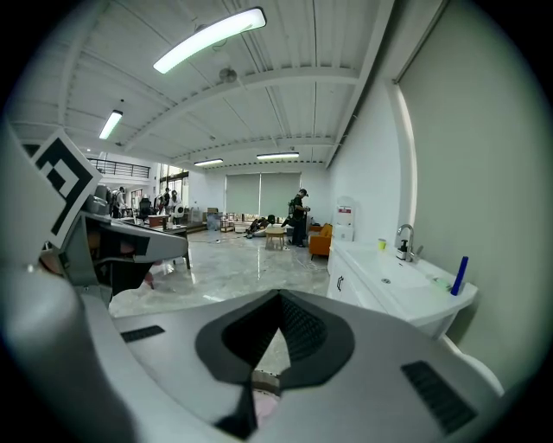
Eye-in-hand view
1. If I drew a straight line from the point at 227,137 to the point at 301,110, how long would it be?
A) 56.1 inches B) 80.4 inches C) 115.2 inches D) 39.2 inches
B) 80.4 inches
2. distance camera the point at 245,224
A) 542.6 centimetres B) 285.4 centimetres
A) 542.6 centimetres
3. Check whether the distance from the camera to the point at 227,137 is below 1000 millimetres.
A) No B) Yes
A) No
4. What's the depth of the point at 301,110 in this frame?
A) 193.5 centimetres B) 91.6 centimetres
A) 193.5 centimetres
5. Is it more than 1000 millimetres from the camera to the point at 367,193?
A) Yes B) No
A) Yes
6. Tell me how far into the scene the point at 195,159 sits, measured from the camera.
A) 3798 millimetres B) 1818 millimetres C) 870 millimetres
A) 3798 millimetres
